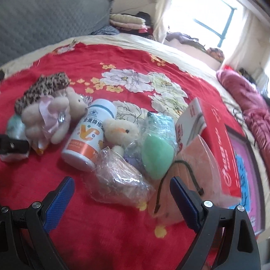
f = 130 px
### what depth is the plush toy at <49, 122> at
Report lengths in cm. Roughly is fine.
13 centimetres

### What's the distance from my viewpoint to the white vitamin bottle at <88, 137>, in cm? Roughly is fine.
15 centimetres

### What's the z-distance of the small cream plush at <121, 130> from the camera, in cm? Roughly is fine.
17 centimetres

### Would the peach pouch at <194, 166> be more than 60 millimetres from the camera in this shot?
yep

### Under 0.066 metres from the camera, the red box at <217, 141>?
nope

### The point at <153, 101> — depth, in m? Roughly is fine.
0.29 metres

